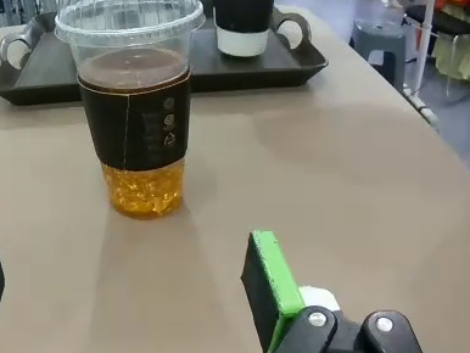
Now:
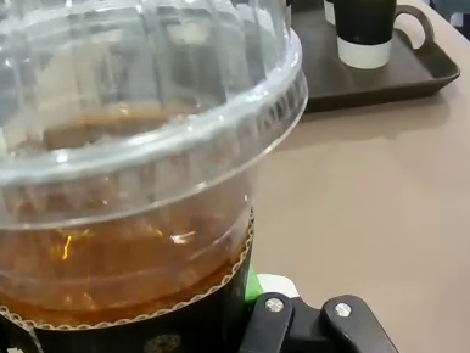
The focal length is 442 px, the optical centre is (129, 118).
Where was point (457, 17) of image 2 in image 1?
[376, 55]
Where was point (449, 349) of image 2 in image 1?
hidden
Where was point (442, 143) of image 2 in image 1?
[301, 119]
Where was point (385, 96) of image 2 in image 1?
[252, 81]
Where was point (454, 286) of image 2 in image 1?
[295, 229]
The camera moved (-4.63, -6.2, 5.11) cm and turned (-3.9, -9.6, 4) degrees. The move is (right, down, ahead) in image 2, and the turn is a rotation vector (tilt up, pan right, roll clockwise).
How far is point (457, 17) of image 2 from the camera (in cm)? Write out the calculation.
Match in image 1: (376, 55)
Lens distortion: too large to triangulate
Estimated depth ≈ 175.6 cm
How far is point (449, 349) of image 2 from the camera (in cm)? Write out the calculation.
Match in image 1: hidden, so can't triangulate
Estimated depth ≈ 18.6 cm
